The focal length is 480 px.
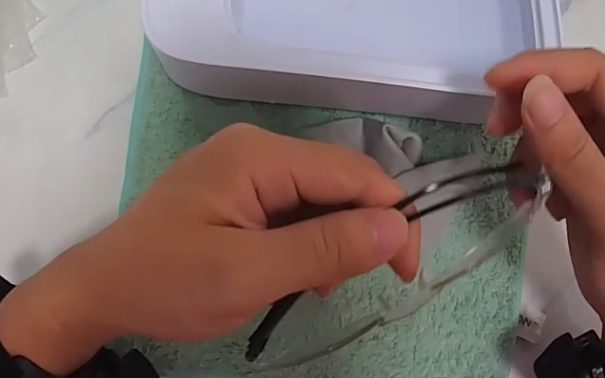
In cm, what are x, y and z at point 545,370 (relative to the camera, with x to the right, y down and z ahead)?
(13.4, 9.5, 22.3)

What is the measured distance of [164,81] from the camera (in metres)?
0.266

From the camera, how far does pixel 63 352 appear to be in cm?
17.0

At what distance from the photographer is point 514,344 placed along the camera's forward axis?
10.84 inches

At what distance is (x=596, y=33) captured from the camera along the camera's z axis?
0.995 feet

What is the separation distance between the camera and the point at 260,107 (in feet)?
0.884

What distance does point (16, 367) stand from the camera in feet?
0.570

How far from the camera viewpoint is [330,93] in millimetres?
267

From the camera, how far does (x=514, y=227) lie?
278mm

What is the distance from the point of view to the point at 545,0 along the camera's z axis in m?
0.219

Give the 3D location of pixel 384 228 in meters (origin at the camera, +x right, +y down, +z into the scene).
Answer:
(0.029, 0.014, 0.166)
